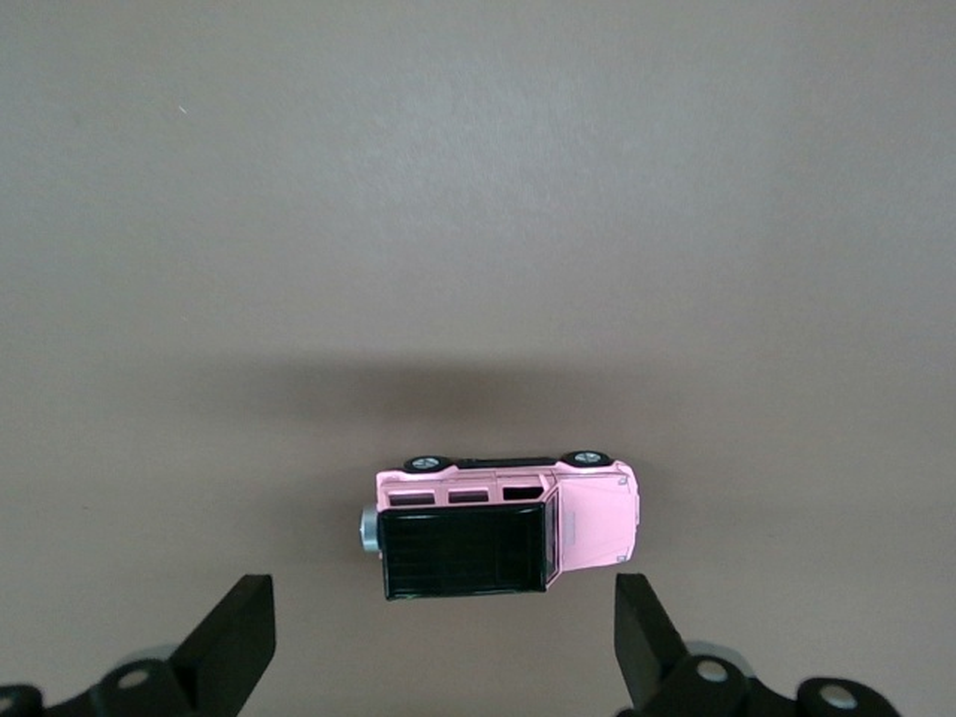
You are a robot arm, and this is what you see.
The pink jeep toy at (504, 520) is located 85mm from the end effector's fingertips.
